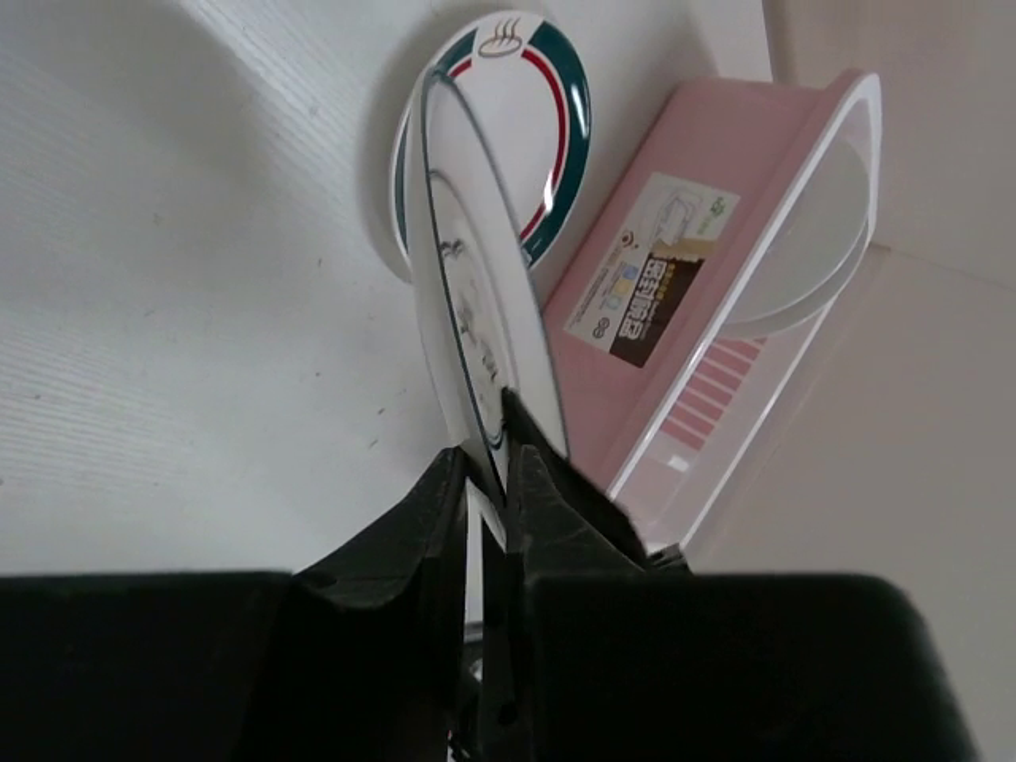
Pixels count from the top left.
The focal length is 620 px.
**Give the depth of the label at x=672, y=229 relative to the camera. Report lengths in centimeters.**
48.4 cm.

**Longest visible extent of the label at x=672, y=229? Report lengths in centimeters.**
14.9 cm.

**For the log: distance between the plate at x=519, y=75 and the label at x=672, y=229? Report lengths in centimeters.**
17.1 cm.

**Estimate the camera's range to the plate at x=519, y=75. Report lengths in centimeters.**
38.5 cm.

